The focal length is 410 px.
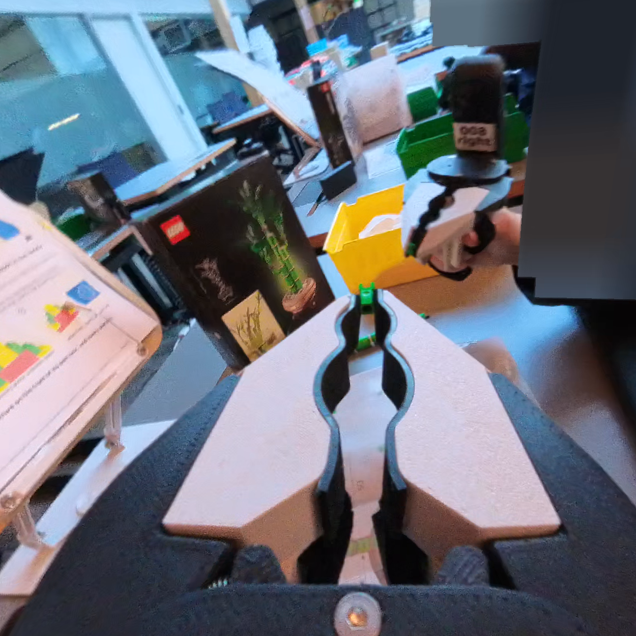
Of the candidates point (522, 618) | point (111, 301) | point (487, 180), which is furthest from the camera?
point (111, 301)

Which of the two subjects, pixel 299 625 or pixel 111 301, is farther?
pixel 111 301

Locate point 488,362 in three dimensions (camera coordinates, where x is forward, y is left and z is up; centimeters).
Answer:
(38.3, -16.9, -4.3)

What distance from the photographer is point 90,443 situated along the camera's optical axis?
6.508ft

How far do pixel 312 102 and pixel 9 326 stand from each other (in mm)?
1124

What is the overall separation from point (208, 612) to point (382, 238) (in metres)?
0.615

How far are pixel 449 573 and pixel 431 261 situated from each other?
39.3cm

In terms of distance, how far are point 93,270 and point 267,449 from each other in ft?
1.751

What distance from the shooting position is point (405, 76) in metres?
1.760

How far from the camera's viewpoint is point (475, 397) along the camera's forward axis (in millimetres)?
84

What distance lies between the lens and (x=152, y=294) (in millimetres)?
2796

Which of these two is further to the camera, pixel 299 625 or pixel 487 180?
pixel 487 180

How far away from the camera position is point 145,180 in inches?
117.08

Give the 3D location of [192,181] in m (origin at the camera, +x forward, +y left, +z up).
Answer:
(2.918, 0.807, 0.911)

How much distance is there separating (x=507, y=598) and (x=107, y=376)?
1.641ft

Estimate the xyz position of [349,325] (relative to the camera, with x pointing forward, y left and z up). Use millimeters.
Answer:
(118, -10, -2)

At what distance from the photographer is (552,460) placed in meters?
0.069

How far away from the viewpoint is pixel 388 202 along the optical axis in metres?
0.800

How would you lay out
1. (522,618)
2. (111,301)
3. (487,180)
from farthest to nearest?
(111,301)
(487,180)
(522,618)

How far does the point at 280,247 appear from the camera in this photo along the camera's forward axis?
1.968 feet

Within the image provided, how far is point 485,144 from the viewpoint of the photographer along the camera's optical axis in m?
0.372

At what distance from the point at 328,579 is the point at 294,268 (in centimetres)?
40.9

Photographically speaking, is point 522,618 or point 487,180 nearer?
point 522,618
